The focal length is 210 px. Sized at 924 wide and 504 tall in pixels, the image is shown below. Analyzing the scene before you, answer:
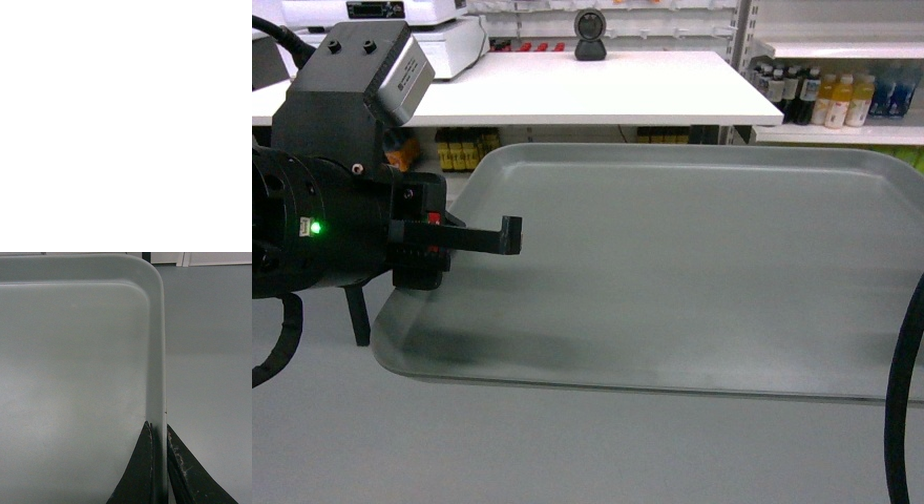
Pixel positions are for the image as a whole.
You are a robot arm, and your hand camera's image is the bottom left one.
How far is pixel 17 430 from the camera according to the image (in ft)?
0.35

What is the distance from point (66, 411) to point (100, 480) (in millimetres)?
39

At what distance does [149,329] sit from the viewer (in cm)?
13.1

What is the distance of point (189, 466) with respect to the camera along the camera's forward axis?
0.07 m

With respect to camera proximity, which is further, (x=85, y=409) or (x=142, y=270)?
(x=142, y=270)

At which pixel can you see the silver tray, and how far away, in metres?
[58,357], 0.128 metres

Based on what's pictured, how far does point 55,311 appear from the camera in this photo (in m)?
0.14

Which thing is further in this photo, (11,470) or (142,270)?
(142,270)

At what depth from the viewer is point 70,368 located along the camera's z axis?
0.12 meters

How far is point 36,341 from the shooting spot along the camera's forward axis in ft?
0.44

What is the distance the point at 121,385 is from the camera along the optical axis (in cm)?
11.7

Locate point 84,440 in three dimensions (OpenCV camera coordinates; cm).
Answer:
(-2.1, 3.1, 10.4)

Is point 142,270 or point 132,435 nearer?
point 132,435

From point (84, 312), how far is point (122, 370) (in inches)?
2.03

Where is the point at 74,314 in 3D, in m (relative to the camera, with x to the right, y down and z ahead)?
(-0.034, -0.042, 0.141)

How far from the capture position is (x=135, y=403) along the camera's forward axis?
111 mm

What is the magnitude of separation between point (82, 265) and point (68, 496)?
0.450ft

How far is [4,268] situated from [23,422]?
112mm
